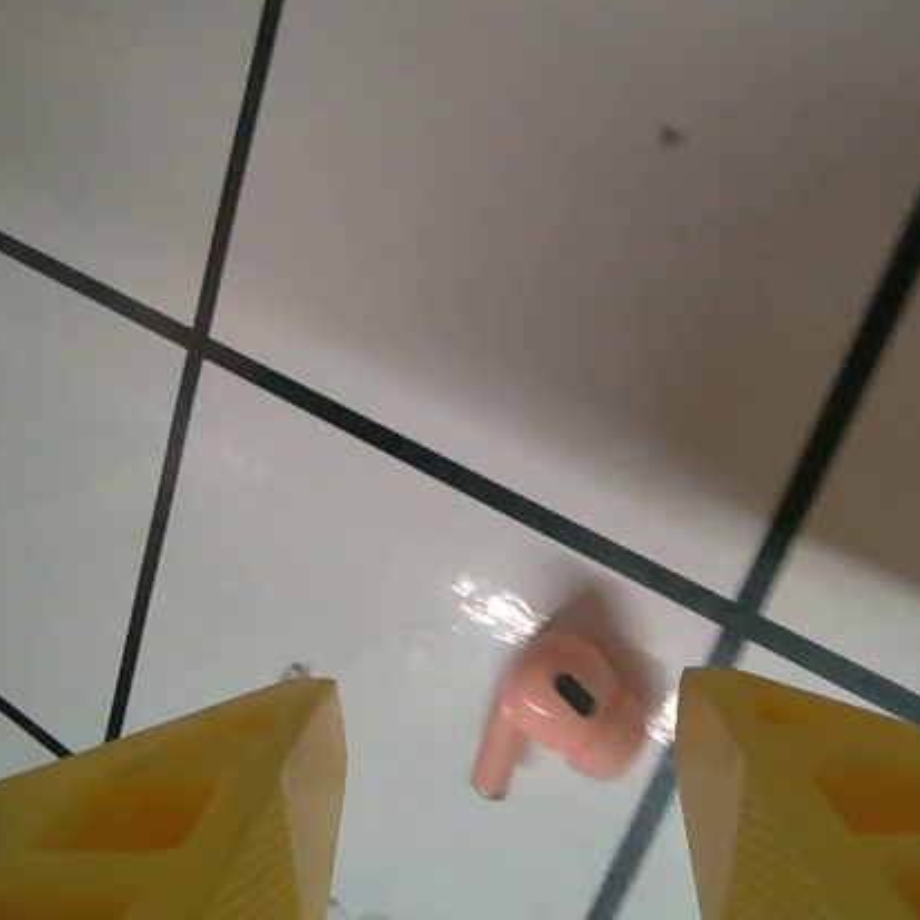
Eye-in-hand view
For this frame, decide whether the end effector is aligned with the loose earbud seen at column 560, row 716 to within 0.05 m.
Yes
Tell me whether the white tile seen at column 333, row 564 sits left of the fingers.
Yes
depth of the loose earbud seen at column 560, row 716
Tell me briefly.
Its depth is about 0.118 m.
